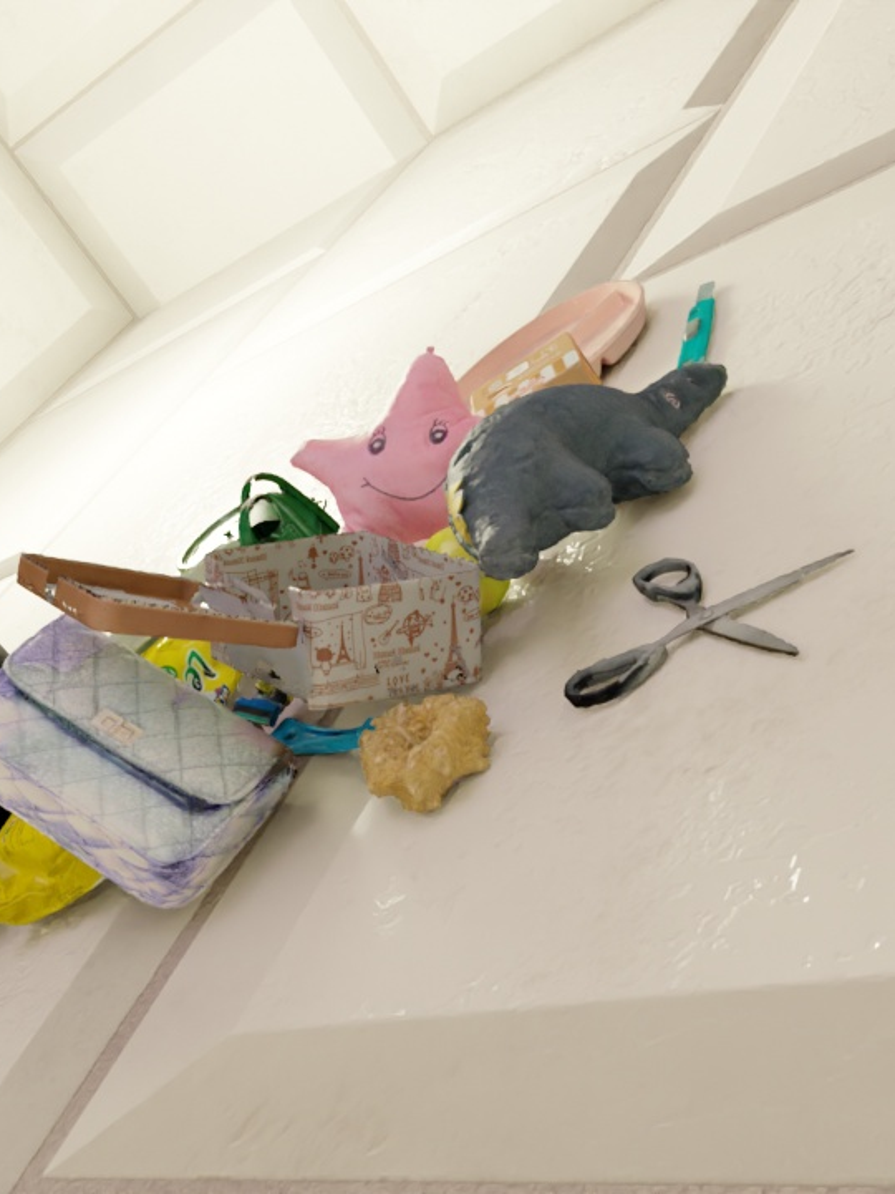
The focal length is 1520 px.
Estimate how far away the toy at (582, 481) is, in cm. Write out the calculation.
Endpoints: (454, 524), (727, 370)
Actual span: about 20.8 cm
Span in the image = sqrt((727 - 454)^2 + (524 - 370)^2) = 313 px
Distance from the camera = focal length * actual span / span in the image = 1520 * 20.8 / 313 = 101.0 cm
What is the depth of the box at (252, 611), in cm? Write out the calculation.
Endpoints: (52, 605), (481, 576)
Actual span: about 27.6 cm
Span in the image = sqrt((481 - 52)^2 + (605 - 576)^2) = 430 px
Distance from the camera = focal length * actual span / span in the image = 1520 * 27.6 / 430 = 97.6 cm
